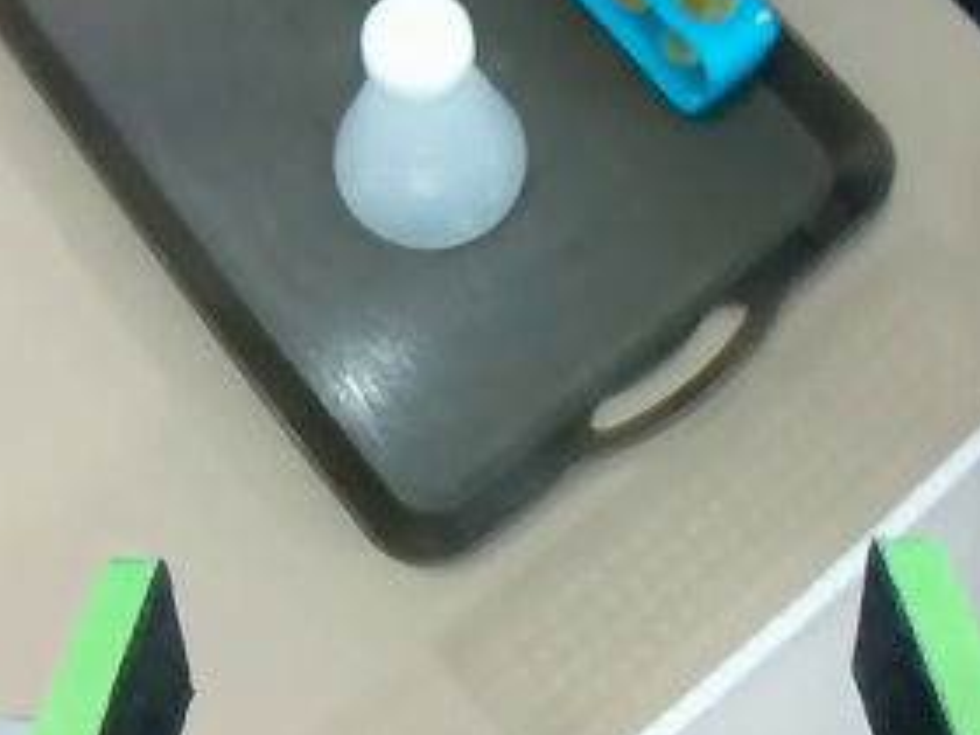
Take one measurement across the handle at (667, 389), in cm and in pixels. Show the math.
Real size ≈ 10.0 cm
Opposite edges: (595, 450), (775, 299)
Apparent size = √((775 - 595)² + (450 - 299)²) = 235 px
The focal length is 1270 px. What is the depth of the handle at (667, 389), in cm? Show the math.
Distance from the camera = focal length · real size / apparent size = 1270 · 10.0 / 235 = 54.0 cm
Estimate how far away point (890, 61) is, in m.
0.59
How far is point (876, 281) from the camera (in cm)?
56.2
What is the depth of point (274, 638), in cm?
51.3
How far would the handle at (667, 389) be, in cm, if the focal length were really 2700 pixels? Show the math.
Distance from the camera = focal length · real size / apparent size = 2700 · 10.0 / 235 = 114.9 cm
